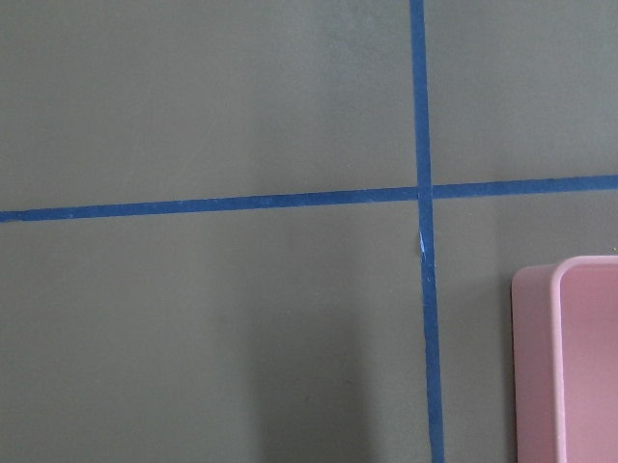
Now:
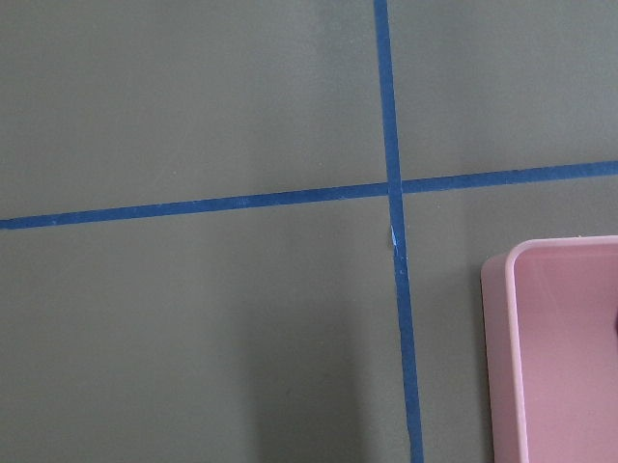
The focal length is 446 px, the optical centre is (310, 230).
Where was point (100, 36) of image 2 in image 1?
[124, 24]
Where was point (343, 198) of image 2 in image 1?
[370, 201]
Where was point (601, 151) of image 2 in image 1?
out of view
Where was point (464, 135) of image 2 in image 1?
[499, 140]
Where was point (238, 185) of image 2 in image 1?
[262, 184]
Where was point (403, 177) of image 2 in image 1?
[434, 182]
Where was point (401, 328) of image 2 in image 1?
[426, 337]
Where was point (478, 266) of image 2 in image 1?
[509, 276]
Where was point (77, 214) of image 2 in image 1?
[95, 208]
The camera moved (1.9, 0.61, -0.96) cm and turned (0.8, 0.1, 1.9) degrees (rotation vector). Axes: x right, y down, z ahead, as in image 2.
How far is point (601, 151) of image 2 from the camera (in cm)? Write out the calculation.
Match in image 1: out of view, so can't triangulate
Estimated depth: about 32.3 cm
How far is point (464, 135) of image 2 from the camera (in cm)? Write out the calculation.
Match in image 1: (499, 140)
Lens distortion: small
Corrected for the turn = (499, 140) rotated by (-0.8, -0.1, -1.9) degrees = (495, 140)
Disparity in x = 495 - 464 = 31 px
Pixels from centre = 495 - 310 = 185 px
Depth = (focal length * move right - pixels from centre * move ahead) / disparity = (446 * 1.9 - 185 * (-0.96)) / 31 = (847.4 - (-177.6)) / 31 = 1025 / 31 = 33.1 cm
